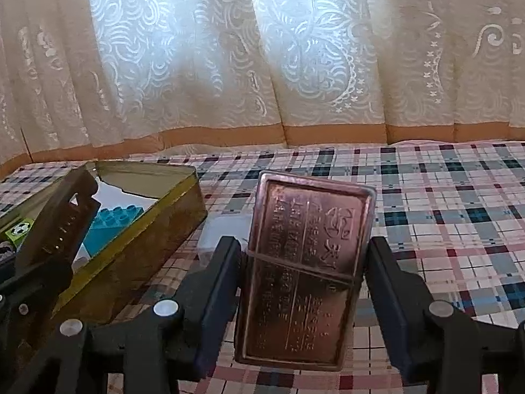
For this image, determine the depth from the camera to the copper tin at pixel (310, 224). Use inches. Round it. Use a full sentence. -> The z-distance from the camera to the copper tin at pixel (310, 224) is 4 in.
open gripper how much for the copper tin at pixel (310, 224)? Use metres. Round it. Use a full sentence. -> Width-wise, the copper tin at pixel (310, 224) comes in at 0.04 m.
